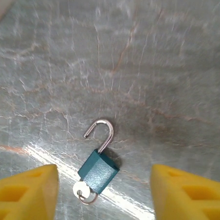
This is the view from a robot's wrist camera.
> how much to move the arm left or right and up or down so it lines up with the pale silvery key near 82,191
The planar move that aligns the end effector with the pale silvery key near 82,191 is 1.8 cm left and 6.0 cm down.
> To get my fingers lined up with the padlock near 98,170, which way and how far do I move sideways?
The left/right gap between the gripper fingers and the padlock near 98,170 measures 0.5 cm left.
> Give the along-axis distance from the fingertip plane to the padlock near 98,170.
The forward distance from the fingertips along the gripper's axis to the padlock near 98,170 is 3.7 cm.
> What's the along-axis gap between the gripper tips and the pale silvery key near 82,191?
The axial distance from the jaws to the pale silvery key near 82,191 is 3.7 cm.
